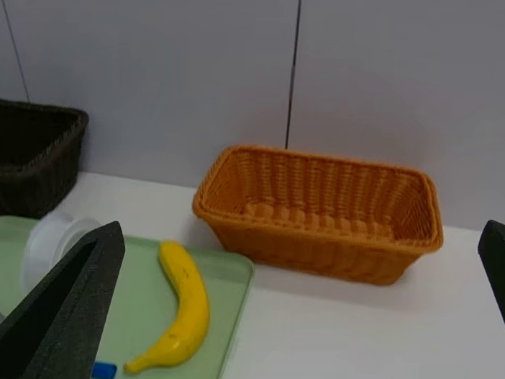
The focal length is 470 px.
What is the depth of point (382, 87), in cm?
59.9
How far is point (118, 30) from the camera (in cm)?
62.0
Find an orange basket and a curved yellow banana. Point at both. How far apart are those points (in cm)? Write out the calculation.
Orange basket: at (321, 215), depth ≈ 69.3 cm
Curved yellow banana: at (178, 344), depth ≈ 45.4 cm
Offset across the image ≈ 22.6 cm
Depth offset = 69.3 - 45.4 = 23.9 cm
Total distance = √(offset across the image² + depth offset²) = √(22.6² + 23.9²) = 32.9 cm
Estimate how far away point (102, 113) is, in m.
0.702
